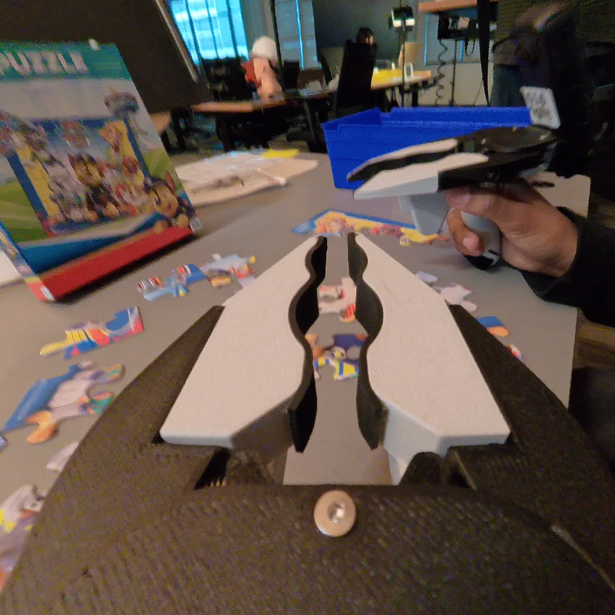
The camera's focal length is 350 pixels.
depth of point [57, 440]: 9.3 inches
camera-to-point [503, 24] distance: 32.3 inches
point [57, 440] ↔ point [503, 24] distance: 48.4 inches
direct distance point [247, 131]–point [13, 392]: 112.6 inches
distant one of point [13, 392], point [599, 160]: point [599, 160]
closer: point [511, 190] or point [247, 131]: point [511, 190]
